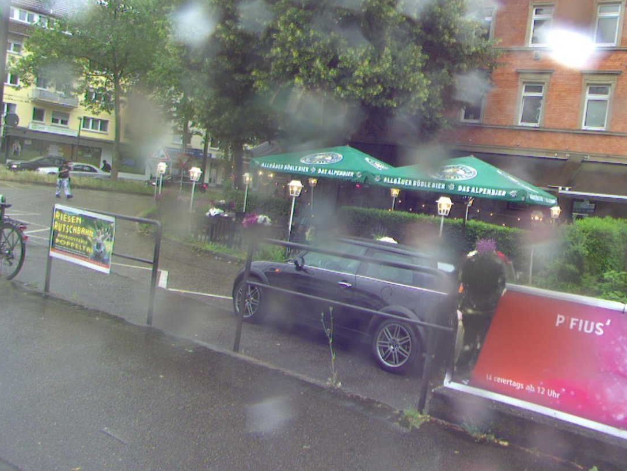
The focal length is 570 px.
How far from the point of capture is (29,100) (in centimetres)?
5479

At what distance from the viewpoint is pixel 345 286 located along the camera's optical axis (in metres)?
7.10

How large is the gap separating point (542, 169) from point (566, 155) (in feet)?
4.87

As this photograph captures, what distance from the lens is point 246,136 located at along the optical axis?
21466mm

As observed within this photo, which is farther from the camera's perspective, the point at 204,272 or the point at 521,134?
the point at 521,134

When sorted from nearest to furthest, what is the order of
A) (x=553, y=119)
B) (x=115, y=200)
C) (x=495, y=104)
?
(x=553, y=119), (x=495, y=104), (x=115, y=200)

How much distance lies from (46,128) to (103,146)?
5698 mm

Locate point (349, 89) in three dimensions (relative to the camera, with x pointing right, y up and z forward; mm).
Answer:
(1158, 4504, 18056)

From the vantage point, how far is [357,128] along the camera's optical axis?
24036mm

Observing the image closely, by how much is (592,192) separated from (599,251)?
4869mm

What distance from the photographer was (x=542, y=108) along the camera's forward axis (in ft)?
78.6

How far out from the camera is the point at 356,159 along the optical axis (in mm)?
15950

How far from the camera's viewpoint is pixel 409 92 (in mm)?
19294

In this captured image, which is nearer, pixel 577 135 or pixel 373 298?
pixel 373 298

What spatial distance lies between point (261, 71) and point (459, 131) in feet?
34.9

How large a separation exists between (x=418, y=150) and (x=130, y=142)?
41.4 meters

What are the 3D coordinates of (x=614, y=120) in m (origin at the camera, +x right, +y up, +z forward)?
(12.50, 4.57, 22.12)

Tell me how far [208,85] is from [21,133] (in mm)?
39785

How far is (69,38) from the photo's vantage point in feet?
121

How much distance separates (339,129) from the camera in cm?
2421

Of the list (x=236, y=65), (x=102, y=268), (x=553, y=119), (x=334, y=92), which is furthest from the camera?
(x=553, y=119)

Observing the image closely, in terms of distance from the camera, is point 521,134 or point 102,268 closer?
point 102,268

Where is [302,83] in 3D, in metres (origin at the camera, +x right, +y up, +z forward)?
(-0.31, 4.61, 17.93)
